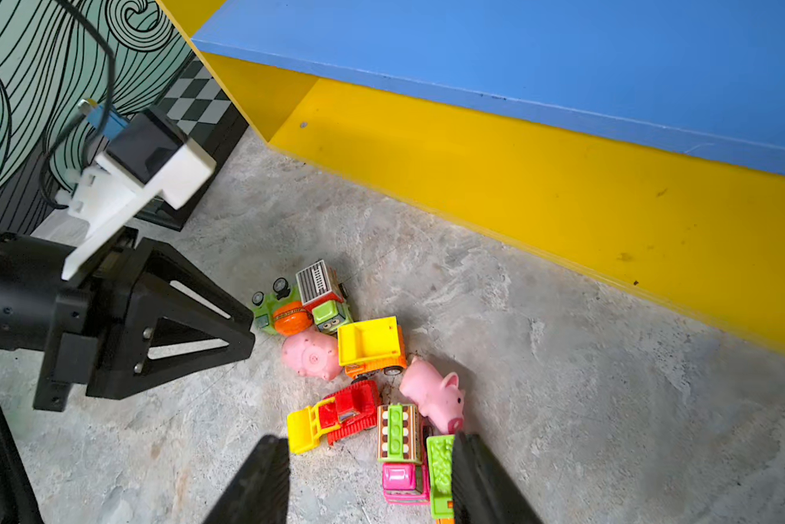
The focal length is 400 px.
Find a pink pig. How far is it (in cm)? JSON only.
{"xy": [432, 389], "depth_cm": 24.2}
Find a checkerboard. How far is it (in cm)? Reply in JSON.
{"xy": [196, 102], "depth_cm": 51.0}
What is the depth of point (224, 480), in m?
0.29
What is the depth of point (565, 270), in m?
0.27
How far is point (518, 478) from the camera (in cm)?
22.9
